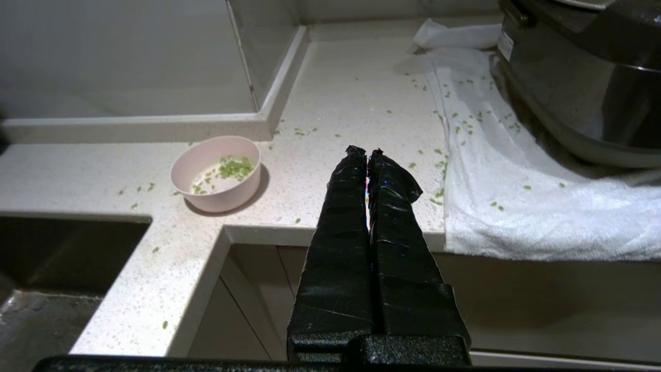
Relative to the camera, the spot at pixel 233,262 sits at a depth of 47.6 centimetres.
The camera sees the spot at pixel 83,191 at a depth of 48.2 centimetres.
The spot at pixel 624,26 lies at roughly 31.6 centimetres from the camera.
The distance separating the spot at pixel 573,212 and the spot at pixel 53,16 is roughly 70.4 centimetres.
